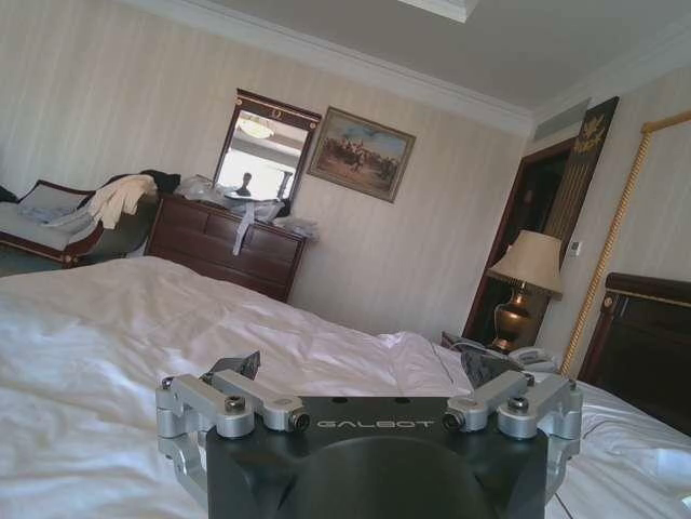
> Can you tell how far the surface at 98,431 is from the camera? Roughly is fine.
56 cm.
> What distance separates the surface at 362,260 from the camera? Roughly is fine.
380 cm.
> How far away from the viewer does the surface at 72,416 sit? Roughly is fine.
58 cm.
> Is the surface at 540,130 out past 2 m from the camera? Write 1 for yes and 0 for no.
1
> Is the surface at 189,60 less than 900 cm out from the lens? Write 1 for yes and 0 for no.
1
